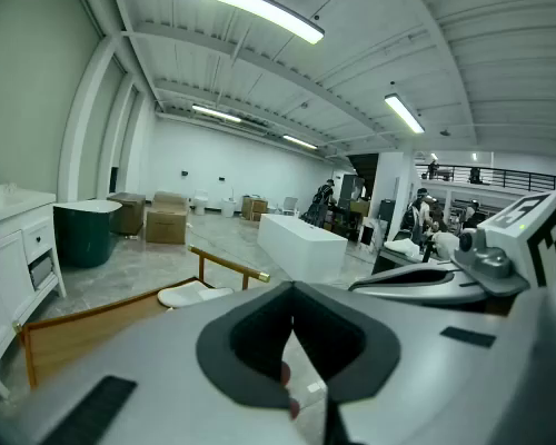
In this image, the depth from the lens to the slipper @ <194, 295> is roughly 0.56 metres.
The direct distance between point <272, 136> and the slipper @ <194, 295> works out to 5.29 metres.
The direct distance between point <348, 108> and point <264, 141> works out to 3.00 metres.
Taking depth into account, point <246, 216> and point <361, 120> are 3.72 metres apart.
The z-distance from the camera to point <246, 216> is 4.72 metres.
